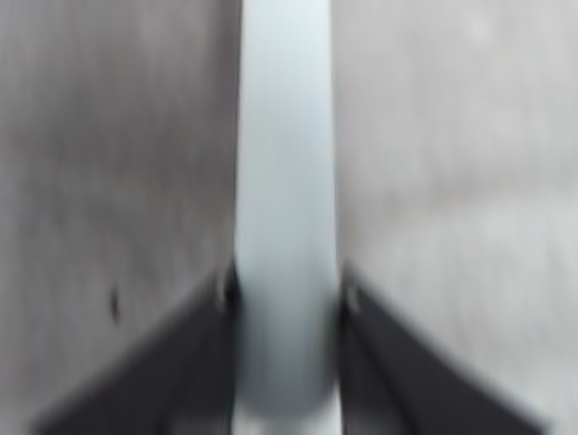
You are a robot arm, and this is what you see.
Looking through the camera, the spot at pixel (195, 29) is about 24 centimetres away.
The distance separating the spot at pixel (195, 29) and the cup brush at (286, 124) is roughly 13 centimetres.
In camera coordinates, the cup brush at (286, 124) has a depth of 12 centimetres.
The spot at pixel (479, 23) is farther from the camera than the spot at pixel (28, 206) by 6 centimetres.
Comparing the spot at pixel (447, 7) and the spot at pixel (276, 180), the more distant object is the spot at pixel (447, 7).
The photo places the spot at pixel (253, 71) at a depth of 13 centimetres.
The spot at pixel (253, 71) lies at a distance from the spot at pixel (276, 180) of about 2 centimetres.
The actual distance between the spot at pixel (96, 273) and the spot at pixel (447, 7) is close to 15 centimetres.
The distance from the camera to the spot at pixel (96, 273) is 21 centimetres.
